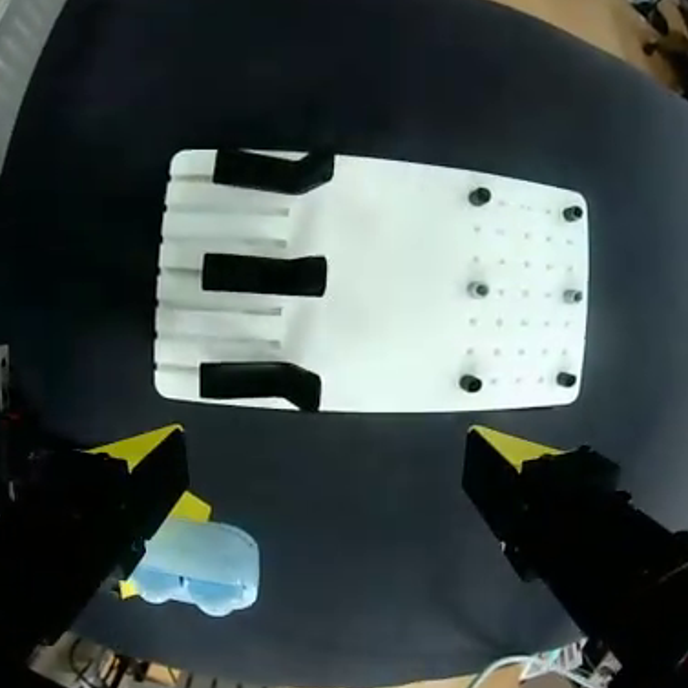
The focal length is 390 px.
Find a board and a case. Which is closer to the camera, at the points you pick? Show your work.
Board: pixel (385, 312), depth ≈ 23.2 cm
Case: pixel (199, 566), depth ≈ 8.9 cm
Depths: 8.9 < 23.2
Closer: case
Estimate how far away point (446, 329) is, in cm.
23.6
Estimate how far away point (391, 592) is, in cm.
24.0
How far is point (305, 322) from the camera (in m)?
0.227
